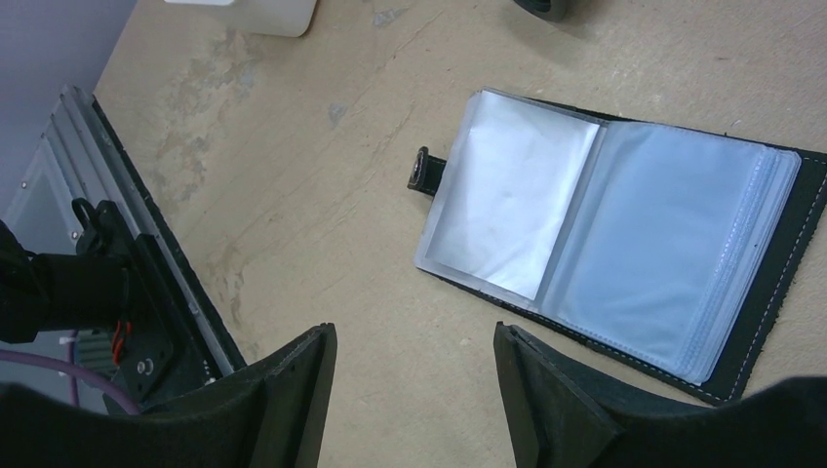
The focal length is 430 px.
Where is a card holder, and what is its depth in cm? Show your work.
Position in the image: (590, 258)
Opposite edges: (570, 335), (662, 126)
Size in pixels = sqrt((662 - 570)^2 + (335 - 126)^2) = 228 px
Actual size: about 10.0 cm
Distance from the camera = focal length * actual size / size in pixels = 430 * 10.0 / 228 = 18.9 cm
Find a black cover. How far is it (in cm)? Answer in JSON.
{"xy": [722, 389], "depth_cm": 16.4}
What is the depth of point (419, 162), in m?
0.215
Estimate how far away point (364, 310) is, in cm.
26.0
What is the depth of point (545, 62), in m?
0.220
